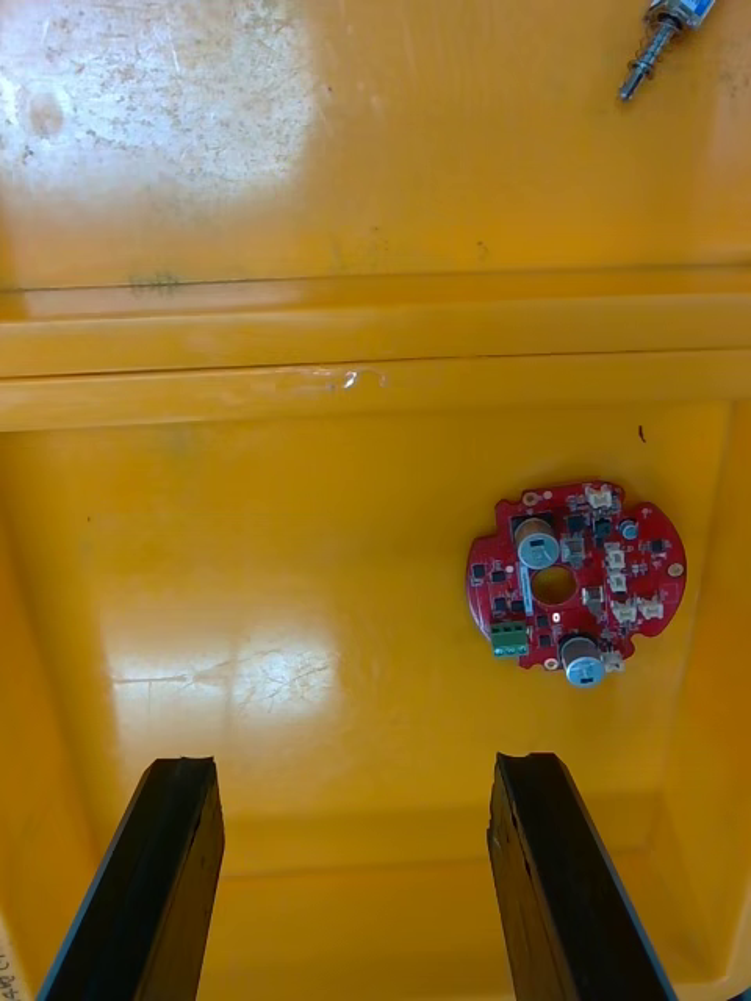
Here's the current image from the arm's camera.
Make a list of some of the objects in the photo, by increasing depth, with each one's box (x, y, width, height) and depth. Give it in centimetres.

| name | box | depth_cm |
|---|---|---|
| yellow plastic bin | [0, 0, 751, 1001] | 22.1 |
| red circuit board | [466, 480, 221, 189] | 25.5 |

